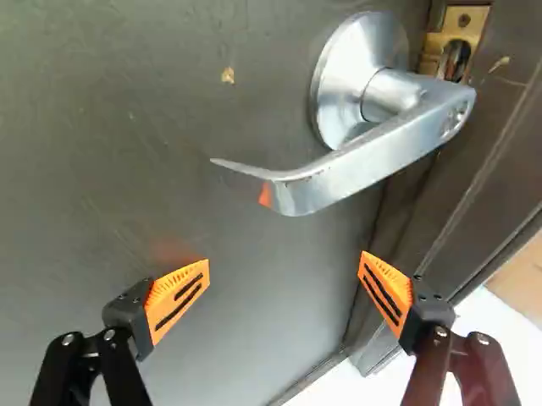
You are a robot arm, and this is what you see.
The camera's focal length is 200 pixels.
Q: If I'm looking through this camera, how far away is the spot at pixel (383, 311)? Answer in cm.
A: ~14.3 cm.
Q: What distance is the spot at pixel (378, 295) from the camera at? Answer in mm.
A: ~150 mm.
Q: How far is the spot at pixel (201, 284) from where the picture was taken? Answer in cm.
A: ~16.3 cm.
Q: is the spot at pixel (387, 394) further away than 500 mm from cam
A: Yes.
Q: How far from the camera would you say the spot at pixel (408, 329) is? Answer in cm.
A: ~11.4 cm.
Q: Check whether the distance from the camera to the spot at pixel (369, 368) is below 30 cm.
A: No.
